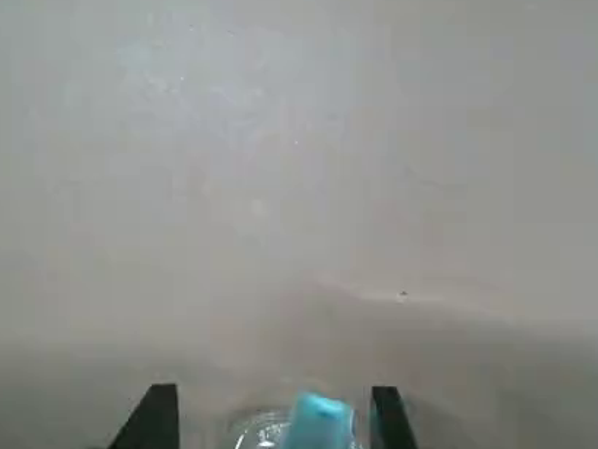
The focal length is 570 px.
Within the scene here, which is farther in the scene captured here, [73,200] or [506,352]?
[73,200]

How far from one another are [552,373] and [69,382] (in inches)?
8.81

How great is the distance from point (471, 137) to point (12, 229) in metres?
0.22

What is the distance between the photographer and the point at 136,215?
26.7 centimetres

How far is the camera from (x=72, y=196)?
271 millimetres

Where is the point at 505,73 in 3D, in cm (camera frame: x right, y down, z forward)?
(9.1, -6.6, 24.8)

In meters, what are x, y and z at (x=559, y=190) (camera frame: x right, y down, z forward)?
(0.114, -0.015, 0.246)

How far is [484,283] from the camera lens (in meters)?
0.25

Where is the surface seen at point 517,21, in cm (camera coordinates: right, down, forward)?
(9.6, -8.9, 24.7)

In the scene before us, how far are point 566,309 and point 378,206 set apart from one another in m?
0.09

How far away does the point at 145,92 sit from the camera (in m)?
0.27

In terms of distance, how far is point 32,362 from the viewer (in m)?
0.27

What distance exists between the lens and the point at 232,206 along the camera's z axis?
26.2 cm

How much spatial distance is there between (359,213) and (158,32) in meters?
0.13

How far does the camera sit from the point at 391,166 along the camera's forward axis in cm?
25.4

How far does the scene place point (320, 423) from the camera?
0.17 meters

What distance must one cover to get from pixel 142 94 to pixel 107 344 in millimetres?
120

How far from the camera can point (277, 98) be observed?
260 mm

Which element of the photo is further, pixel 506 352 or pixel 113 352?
pixel 113 352

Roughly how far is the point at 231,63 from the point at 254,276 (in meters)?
0.10

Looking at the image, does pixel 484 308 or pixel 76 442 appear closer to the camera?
pixel 484 308
